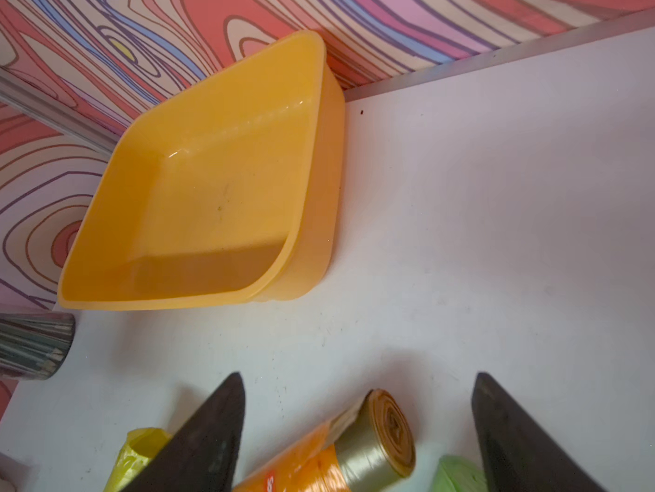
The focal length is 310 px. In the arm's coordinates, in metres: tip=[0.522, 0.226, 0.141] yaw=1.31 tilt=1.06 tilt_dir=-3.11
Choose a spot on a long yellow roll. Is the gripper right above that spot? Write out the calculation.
Long yellow roll: pixel (358, 452)
Where the gripper would land: (452, 399)
Gap right in the picture ≈ -0.045 m
Gap up in the picture ≈ -0.023 m
Picture right, in the arm's axes = (cos(yaw), sin(yaw)) = (cos(1.31), sin(1.31)) = (0.258, 0.966)
Picture up, in the arm's axes = (-sin(yaw), cos(yaw)) = (-0.966, 0.258)
Move = gap right * picture right + gap up * picture up = -0.045 * (0.258, 0.966) + (-0.023) * (-0.966, 0.258) = (0.011, -0.049) m
New position = tip + move = (0.522, 0.226) + (0.011, -0.049) = (0.533, 0.177) m
Length of the move = sqrt(0.011^2 + (-0.049)^2) = 0.050 m
Lined up (within 0.02 m)? 0.050 >= 0.02, so no
